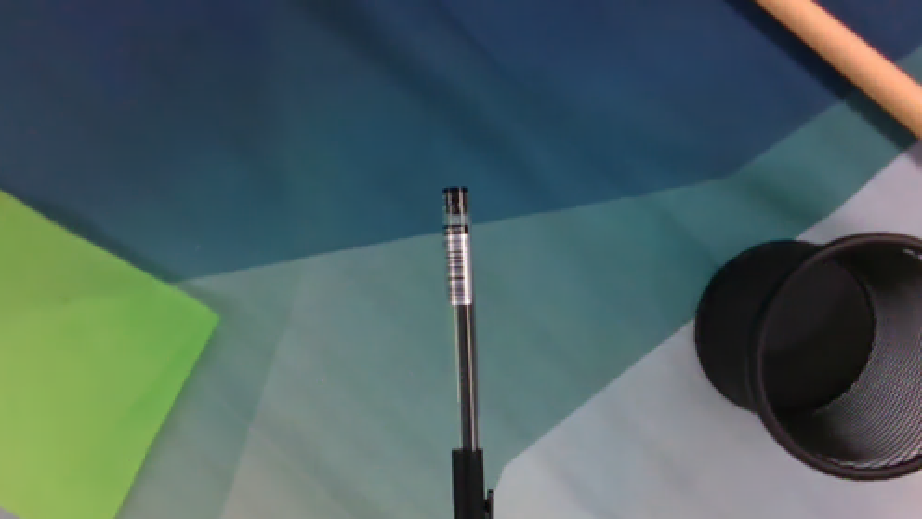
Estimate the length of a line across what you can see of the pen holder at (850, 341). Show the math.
Real size: about 8.7 cm
Edge pixels: (847, 237), (847, 477)
Size in pixels = 477 - 237 = 240 px
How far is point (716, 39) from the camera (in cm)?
38.0
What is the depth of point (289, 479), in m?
0.408
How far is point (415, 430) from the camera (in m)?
0.405
